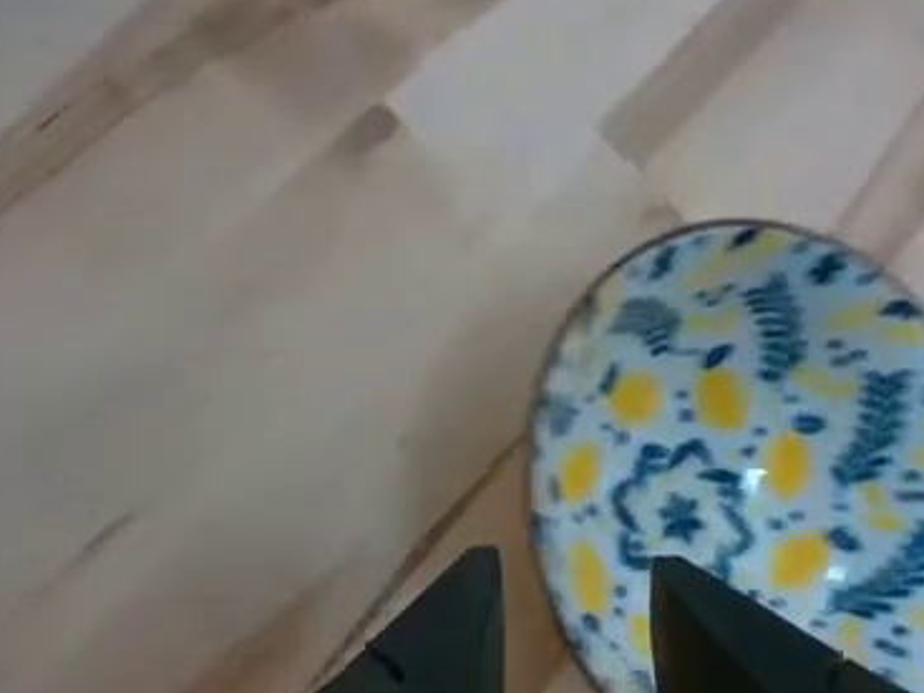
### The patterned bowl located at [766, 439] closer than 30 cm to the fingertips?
Yes.

